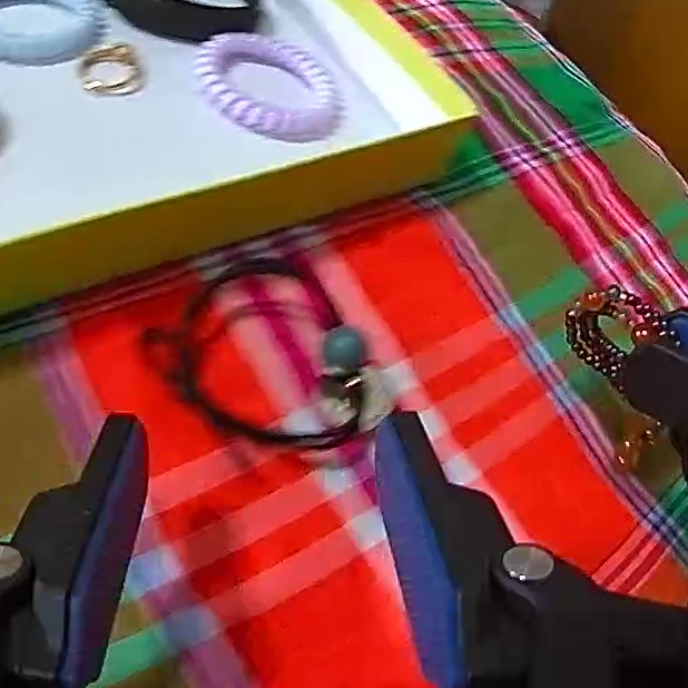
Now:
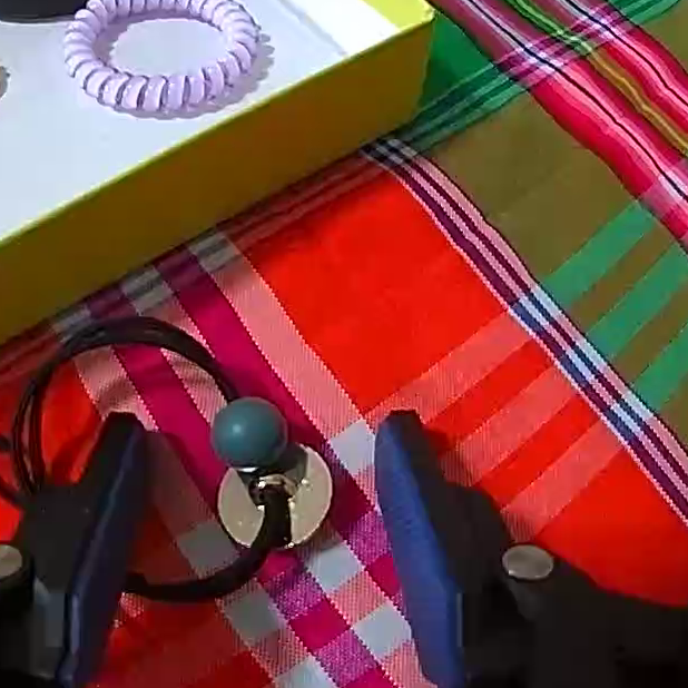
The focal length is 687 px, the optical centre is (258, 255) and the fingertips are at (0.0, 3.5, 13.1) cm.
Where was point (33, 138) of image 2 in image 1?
[169, 126]
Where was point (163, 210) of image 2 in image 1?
[279, 203]
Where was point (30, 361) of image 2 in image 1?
[179, 282]
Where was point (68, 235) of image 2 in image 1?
[212, 205]
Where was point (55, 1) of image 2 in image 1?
[183, 27]
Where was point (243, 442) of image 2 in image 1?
[343, 354]
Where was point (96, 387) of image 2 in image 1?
[228, 306]
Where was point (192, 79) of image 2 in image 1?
[295, 116]
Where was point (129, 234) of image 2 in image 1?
[254, 213]
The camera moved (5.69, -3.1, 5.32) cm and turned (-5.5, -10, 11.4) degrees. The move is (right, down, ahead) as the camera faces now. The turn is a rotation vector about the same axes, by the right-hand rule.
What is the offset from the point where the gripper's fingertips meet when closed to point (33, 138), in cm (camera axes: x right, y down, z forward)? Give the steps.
In image 1: (169, 126)
Lens distortion: small
With the camera's turn undone = (169, 126) rotated by (5.5, 10, -11.4) degrees = (257, 67)
Shift in x = 257 - 33 = 224 px
Pixels from centre = 257 - 258 = -1 px
Depth = (focal length × move right - pixels from centre × move ahead) / shift = (687 × 5.69 - (-1) × 5.32) / 224 = (3909.03 - (-5.32)) / 224 = 3914.35 / 224 = 17.5 cm
Right of the camera ≈ -6.0 cm
Down from the camera ≈ -3.1 cm
Offset = (right, down, depth) - fingertips = (-6.0, -3.1, 17.5) - (0.0, 3.5, 13.1) = (-6.0, -6.6, 4.4) cm
If I closed now, would that point be between the fingertips? no
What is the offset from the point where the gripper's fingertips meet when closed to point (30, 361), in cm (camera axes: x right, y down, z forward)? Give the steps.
In image 1: (179, 282)
Lens distortion: small
With the camera's turn undone = (179, 282) rotated by (5.5, 10, -11.4) degrees = (299, 219)
Shift in x = 299 - 30 = 269 px
Pixels from centre = 299 - 258 = 41 px
Depth = (focal length × move right - pixels from centre × move ahead) / shift = (687 × 5.69 - 41 × 5.32) / 269 = (3909.03 - 218.12) / 269 = 3690.91 / 269 = 13.7 cm
Right of the camera ≈ -4.8 cm
Down from the camera ≈ 2.2 cm
Offset = (right, down, depth) - fingertips = (-4.8, 2.2, 13.7) - (0.0, 3.5, 13.1) = (-4.8, -1.3, 0.6) cm
If I closed now, would that point be between the fingertips? maybe
